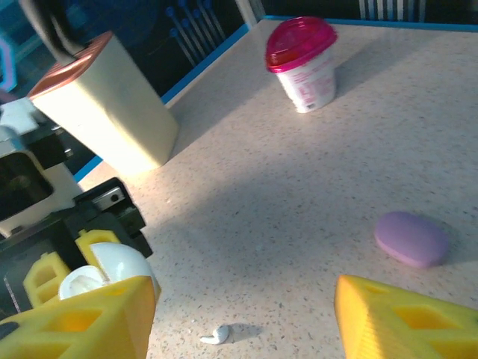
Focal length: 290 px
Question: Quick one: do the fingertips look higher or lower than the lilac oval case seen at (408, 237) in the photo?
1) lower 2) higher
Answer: 1

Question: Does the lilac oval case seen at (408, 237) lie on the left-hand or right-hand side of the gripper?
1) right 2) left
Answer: 1

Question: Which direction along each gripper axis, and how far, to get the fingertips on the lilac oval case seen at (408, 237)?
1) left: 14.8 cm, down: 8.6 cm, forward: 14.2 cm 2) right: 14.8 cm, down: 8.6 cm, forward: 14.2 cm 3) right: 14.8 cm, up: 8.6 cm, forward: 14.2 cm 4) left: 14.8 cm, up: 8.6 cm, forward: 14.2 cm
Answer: 2

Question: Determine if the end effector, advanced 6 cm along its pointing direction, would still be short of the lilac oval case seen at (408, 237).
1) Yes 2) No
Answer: 1

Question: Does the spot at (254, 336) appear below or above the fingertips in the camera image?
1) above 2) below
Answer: 2

